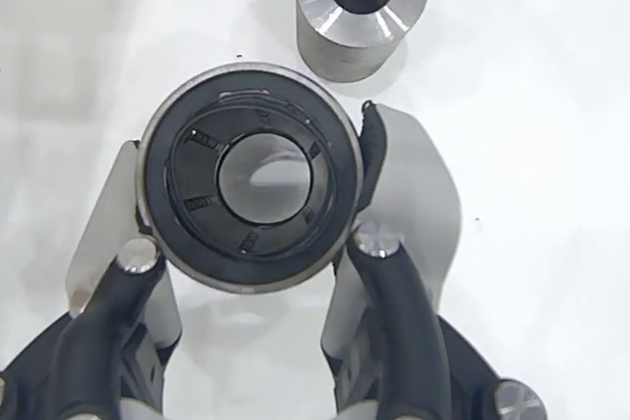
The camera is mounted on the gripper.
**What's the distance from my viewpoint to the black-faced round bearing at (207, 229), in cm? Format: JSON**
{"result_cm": 10.4}

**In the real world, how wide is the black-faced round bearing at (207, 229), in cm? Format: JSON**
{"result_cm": 5.0}

